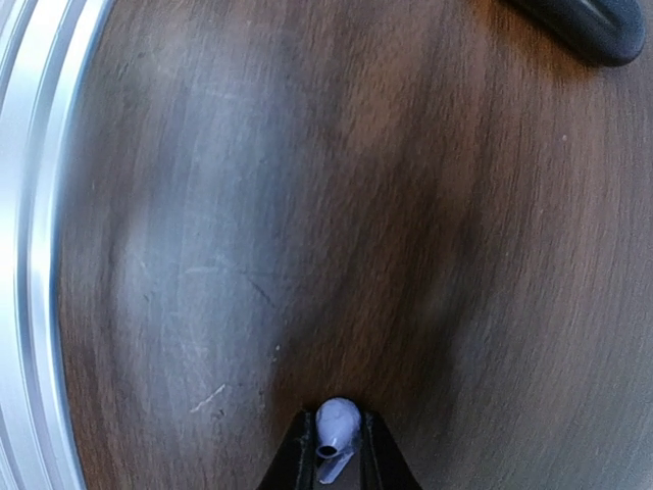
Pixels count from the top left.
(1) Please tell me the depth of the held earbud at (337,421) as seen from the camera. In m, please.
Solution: 0.084 metres
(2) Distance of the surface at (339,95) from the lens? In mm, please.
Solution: 86 millimetres
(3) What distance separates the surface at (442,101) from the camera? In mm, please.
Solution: 87 millimetres
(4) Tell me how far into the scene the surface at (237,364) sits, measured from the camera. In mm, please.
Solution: 90 millimetres
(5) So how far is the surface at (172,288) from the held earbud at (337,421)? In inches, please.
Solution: 2.2 inches
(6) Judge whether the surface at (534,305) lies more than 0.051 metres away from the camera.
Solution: Yes
